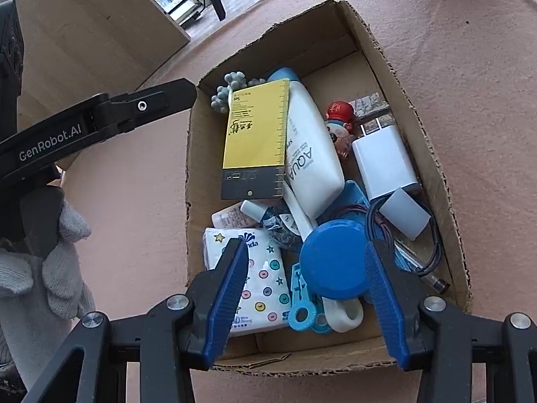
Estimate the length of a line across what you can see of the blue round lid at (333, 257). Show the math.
Actual size ~ 4.6 cm
Opposite edges: (333, 220), (333, 299)
Size in the image = 299 - 220 = 79 px
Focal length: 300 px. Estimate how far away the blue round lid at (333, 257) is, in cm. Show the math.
Distance = focal length * actual size / size in the image = 300 * 4.6 / 79 = 17.5 cm
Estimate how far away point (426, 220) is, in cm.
16.4
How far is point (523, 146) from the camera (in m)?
0.168
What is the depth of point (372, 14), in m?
0.282
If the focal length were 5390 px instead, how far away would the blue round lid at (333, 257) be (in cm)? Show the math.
Distance = focal length * actual size / size in the image = 5390 * 4.6 / 79 = 313.8 cm
